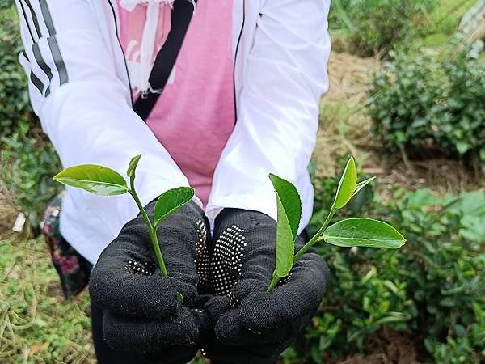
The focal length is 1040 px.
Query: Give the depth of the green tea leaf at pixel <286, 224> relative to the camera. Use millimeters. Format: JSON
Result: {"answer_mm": 574}
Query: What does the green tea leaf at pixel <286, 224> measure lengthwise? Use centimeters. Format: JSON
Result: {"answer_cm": 5.5}
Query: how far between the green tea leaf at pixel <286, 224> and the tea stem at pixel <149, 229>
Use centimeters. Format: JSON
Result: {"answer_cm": 8.9}
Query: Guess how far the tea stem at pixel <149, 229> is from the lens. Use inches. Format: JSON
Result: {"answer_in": 24.2}
